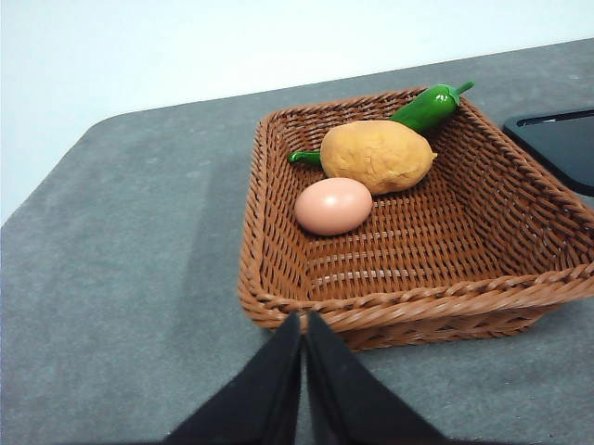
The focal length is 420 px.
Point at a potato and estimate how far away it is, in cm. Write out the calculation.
Location: (377, 154)
Edges: (326, 134), (425, 174)
Size in pixels = √((425 − 326)² + (174 − 134)²) = 107 px
True size ≈ 8.9 cm
Depth = focal length × true size / size in pixels = 420 × 8.9 / 107 = 34.9 cm
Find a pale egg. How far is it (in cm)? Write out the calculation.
Location: (333, 205)
Edges: (296, 215), (371, 196)
Size in pixels = √((371 − 296)² + (215 − 196)²) = 77 px
True size ≈ 5.9 cm
Depth = focal length × true size / size in pixels = 420 × 5.9 / 77 = 32.2 cm
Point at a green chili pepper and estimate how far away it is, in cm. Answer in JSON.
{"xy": [423, 108], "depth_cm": 38.1}
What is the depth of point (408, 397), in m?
0.225
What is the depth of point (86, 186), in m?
0.489
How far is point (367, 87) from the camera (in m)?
0.659
